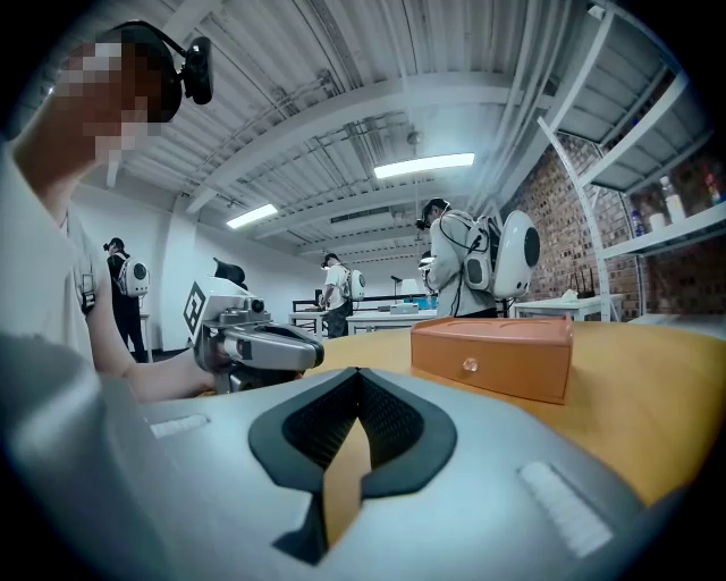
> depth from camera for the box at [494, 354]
around 6.9 inches
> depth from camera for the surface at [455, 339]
around 8.8 inches
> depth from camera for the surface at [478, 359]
around 7.6 inches
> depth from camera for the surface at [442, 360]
around 9.6 inches
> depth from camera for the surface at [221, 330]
around 5.9 inches
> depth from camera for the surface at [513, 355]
around 6.1 inches
